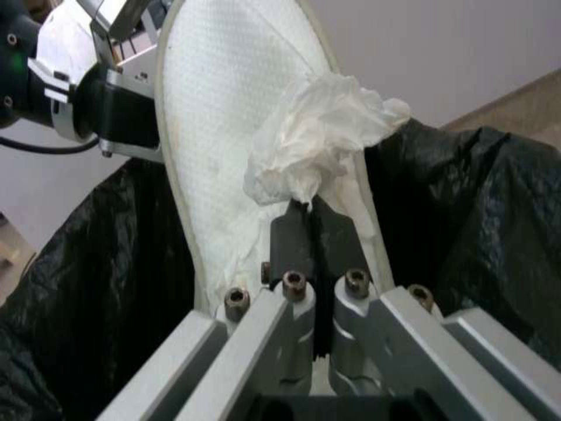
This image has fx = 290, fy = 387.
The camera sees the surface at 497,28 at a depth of 0.70 meters.
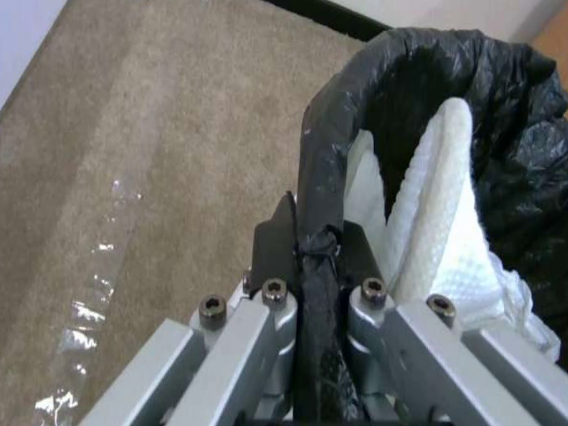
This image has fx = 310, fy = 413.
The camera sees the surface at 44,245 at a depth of 0.46 meters.
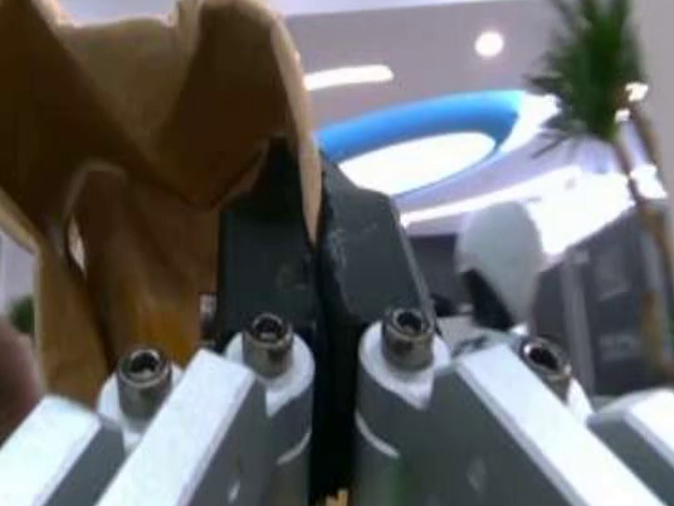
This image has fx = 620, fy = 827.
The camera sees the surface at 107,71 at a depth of 0.14 meters.
